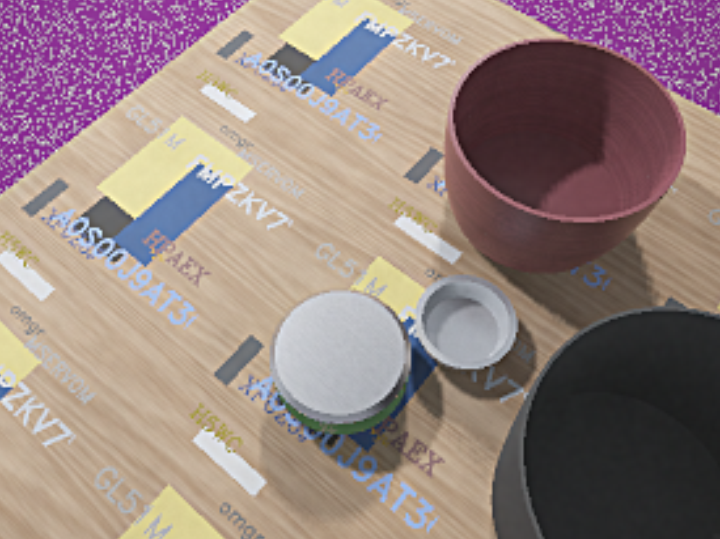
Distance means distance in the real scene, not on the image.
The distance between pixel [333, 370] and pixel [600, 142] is 0.262 m.
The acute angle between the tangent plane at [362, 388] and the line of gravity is 90°.
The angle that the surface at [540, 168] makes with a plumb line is 90°.
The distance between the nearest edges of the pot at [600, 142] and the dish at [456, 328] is 0.020 m.
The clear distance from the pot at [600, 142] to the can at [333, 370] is 0.077 m.
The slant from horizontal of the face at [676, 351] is 87°.
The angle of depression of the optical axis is 63°.
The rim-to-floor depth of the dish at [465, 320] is 0.017 m.
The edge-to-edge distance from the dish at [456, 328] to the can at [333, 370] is 0.007 m.
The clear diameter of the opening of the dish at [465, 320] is 0.055 m.
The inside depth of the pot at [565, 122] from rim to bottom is 0.081 m.
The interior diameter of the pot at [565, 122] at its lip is 0.137 m.
